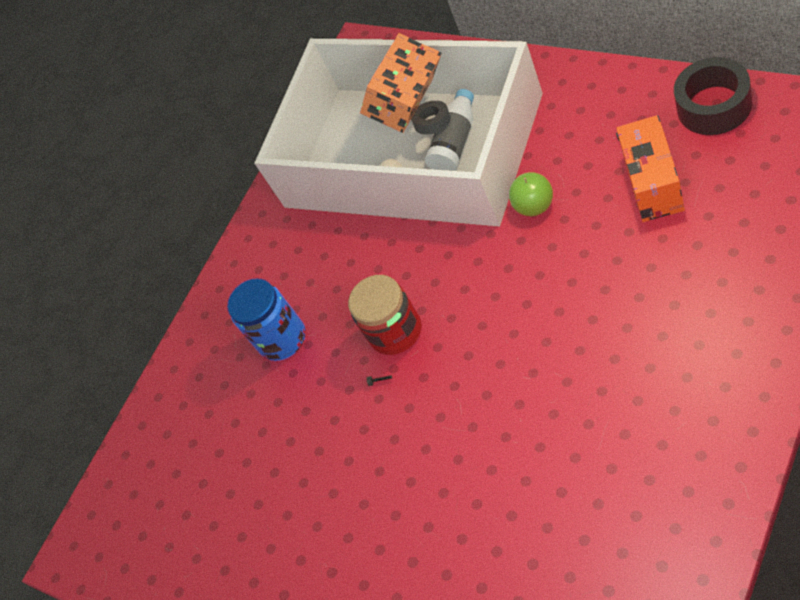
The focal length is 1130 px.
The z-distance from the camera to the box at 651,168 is 158 cm.
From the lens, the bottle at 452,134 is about 176 cm away.
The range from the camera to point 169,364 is 177 cm.
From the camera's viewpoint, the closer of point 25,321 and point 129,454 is point 129,454.
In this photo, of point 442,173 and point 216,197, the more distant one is point 216,197.
